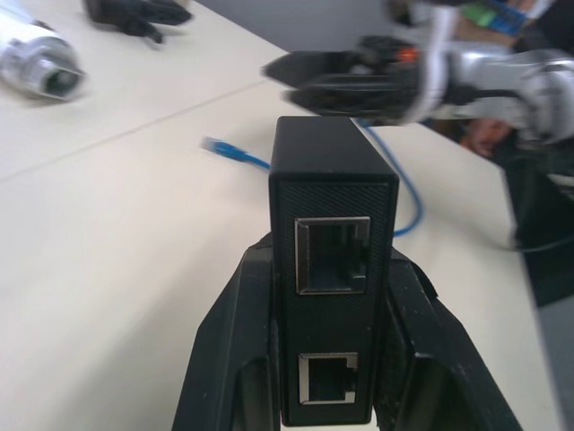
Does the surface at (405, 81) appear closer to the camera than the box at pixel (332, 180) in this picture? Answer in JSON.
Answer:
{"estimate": false}
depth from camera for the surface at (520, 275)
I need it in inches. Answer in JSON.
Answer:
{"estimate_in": 14.6}
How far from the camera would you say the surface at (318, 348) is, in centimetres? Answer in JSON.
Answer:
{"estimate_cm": 6.8}
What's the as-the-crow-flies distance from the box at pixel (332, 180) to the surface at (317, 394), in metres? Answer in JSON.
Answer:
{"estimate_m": 0.044}
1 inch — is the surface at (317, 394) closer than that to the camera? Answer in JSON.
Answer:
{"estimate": false}
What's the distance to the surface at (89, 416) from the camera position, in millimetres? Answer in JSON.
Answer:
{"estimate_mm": 151}
